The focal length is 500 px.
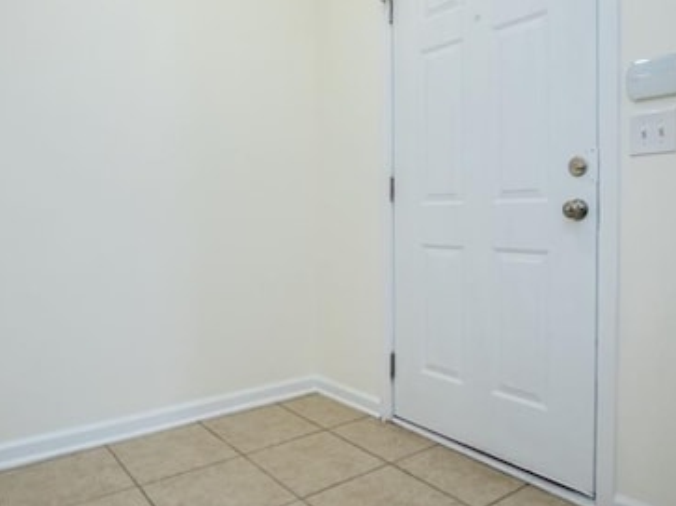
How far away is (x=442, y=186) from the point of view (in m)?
2.15

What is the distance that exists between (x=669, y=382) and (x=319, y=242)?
1739 millimetres

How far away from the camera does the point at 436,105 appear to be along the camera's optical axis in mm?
2151

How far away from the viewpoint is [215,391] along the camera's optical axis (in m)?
2.52

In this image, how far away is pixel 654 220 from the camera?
4.99 feet

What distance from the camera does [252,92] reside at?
2565 mm

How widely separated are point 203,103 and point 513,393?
1873 mm

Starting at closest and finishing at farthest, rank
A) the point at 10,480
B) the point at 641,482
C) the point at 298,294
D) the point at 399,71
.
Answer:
the point at 641,482 → the point at 10,480 → the point at 399,71 → the point at 298,294

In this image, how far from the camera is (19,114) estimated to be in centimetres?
195

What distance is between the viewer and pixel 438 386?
2.21 m

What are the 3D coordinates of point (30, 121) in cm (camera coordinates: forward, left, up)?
(198, 124, 53)

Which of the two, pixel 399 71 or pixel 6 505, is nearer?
pixel 6 505

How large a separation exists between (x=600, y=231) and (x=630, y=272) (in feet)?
0.50

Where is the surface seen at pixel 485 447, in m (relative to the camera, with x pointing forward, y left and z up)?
(2.03, -0.57, -0.76)

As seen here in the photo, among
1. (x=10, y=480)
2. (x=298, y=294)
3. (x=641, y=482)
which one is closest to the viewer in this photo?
(x=641, y=482)

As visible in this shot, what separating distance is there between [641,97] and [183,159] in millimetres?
1852

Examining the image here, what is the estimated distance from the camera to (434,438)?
223cm

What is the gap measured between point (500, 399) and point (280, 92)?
1.83 meters

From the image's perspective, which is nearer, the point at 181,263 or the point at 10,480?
the point at 10,480

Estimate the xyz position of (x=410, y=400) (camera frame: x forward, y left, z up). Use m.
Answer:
(2.34, -0.33, -0.67)

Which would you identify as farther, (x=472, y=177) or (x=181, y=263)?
(x=181, y=263)

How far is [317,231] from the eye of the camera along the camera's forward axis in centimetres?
282

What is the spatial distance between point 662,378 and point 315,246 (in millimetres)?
1739
